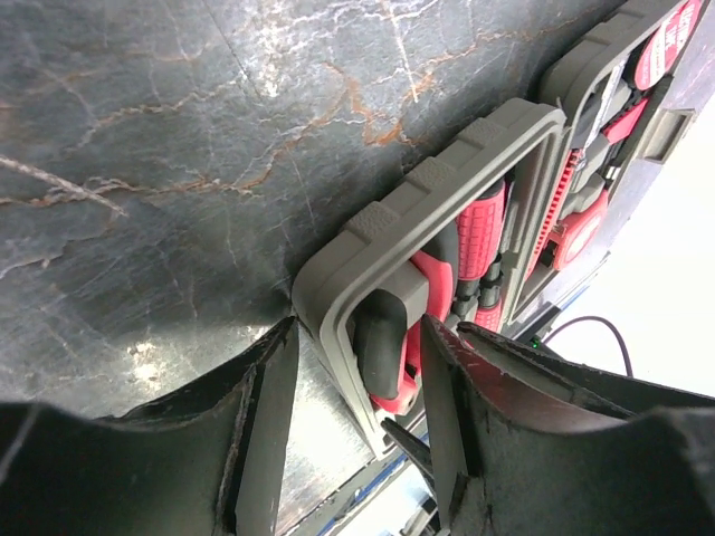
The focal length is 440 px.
Could you estimate how far the surface at (238, 160) is from the camera? I need it in centimetres. Format: JSON
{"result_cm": 10.1}

How far away from the viewer does the surface at (620, 42) sit? I need it in centimetres. Format: JSON
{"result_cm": 16.4}

Find the distance between the surface at (183, 104) and the camera. I need it in centimetres. Format: JSON
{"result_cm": 8.4}

What is the distance between the camera and the surface at (129, 161)? I need it in centimetres. Format: JSON
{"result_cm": 8.3}

Checking: how far is the surface at (690, 239) from my camera right now? I need it in centimetres. Format: JSON
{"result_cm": 65.3}

